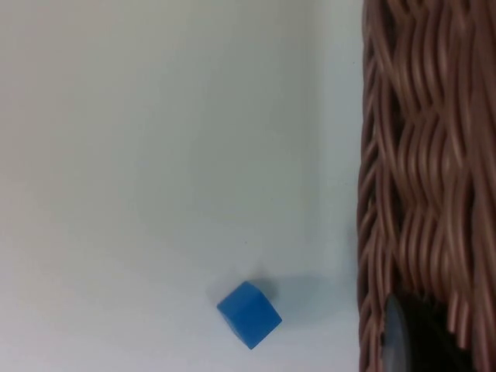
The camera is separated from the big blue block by 13 inches.
